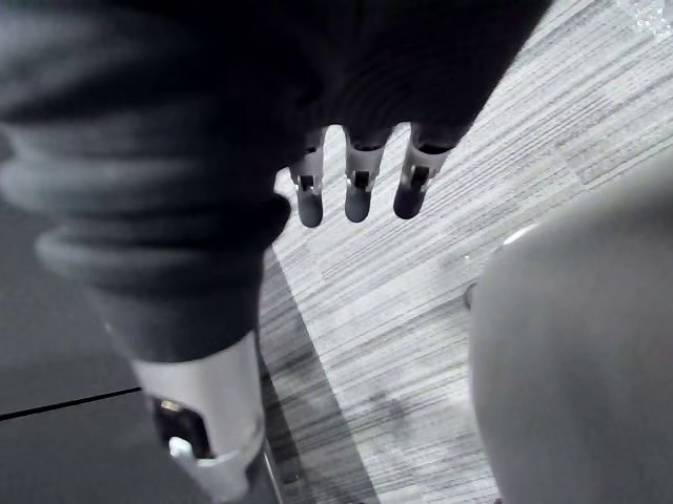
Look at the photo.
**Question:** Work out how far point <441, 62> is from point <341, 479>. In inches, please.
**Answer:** 28.6 inches.

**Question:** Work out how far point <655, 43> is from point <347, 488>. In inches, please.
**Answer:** 34.1 inches.

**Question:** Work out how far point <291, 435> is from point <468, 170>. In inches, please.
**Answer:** 24.7 inches.

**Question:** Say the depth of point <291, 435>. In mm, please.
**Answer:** 678 millimetres.

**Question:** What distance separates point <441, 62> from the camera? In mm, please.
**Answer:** 66 millimetres.

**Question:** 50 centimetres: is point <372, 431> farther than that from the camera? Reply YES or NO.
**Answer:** YES.

